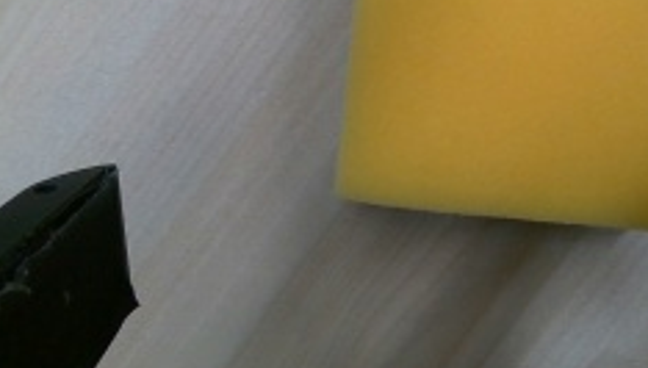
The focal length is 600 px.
Q1. Ranking the spot at pixel (610, 112) and the spot at pixel (297, 366) by distance from the camera, which comes out farther?
(a) the spot at pixel (610, 112)
(b) the spot at pixel (297, 366)
A1. b

Q2. Is the spot at pixel (117, 100) less than 0.31 m away from where the picture was taken?
(a) Yes
(b) No
A2. a

Q3. The spot at pixel (81, 76) and the spot at pixel (42, 267): which one is nearer to the camera?
(a) the spot at pixel (81, 76)
(b) the spot at pixel (42, 267)
A3. b

Q4. Range to the spot at pixel (308, 134)?
(a) 0.135 m
(b) 0.287 m
A4. a

Q5. If I drew a straight line from the spot at pixel (42, 267) to the spot at pixel (117, 100), how long would it be?
(a) 0.075 m
(b) 0.038 m
A5. a

Q6. What distance separates the spot at pixel (128, 45) from the camera?
(a) 0.214 m
(b) 0.139 m
(c) 0.090 m
(d) 0.328 m
A6. b

